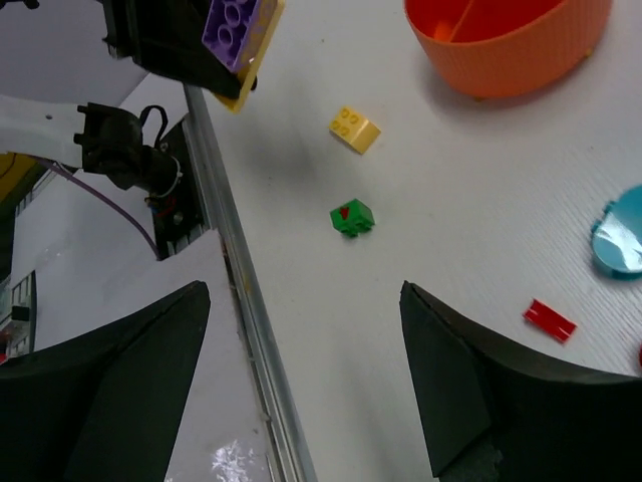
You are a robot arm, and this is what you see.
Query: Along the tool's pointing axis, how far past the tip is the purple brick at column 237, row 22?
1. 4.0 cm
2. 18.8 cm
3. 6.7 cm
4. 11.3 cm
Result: 2.
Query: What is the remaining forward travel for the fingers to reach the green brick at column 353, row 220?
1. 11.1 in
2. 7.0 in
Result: 2.
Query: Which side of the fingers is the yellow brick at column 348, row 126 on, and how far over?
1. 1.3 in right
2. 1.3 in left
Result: 1.
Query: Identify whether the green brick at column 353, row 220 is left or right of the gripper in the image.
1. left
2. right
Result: 2.
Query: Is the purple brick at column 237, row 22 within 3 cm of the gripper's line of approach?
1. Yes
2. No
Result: 2.
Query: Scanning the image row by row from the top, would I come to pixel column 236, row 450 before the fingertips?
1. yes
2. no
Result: 2.
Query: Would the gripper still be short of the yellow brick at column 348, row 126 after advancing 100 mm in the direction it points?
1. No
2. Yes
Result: 2.
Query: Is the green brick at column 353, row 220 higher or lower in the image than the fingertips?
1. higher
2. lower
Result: 1.
